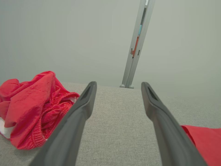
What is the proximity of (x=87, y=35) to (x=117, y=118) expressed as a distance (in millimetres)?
526

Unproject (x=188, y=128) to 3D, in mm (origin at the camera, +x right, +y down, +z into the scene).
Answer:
(186, 110, 260)

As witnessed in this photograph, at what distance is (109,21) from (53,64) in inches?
16.62

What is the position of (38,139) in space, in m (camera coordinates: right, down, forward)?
(-0.124, 0.098, 0.197)

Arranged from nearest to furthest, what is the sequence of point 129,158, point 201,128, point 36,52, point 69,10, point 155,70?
point 129,158 → point 201,128 → point 69,10 → point 36,52 → point 155,70

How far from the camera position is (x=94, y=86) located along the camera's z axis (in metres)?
0.10

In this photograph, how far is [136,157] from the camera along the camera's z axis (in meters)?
0.23

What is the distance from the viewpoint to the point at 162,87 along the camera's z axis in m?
0.85

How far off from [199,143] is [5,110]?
1.334 feet

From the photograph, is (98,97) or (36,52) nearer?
(98,97)

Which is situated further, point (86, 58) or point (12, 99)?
point (86, 58)

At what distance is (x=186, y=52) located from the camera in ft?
2.42

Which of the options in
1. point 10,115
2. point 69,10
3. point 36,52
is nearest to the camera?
point 10,115

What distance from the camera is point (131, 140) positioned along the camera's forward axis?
0.845 feet

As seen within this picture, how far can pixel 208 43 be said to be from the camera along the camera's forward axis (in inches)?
28.33

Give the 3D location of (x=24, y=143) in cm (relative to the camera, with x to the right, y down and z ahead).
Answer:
(-14.3, 10.1, 19.1)

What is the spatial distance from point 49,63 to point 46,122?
568 mm

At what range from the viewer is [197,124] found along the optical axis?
0.34 metres

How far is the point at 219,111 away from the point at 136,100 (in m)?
0.37

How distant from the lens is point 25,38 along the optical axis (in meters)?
0.63

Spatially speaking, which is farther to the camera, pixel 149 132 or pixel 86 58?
pixel 86 58

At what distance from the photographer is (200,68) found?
2.629 ft

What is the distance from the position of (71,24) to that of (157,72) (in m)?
0.63
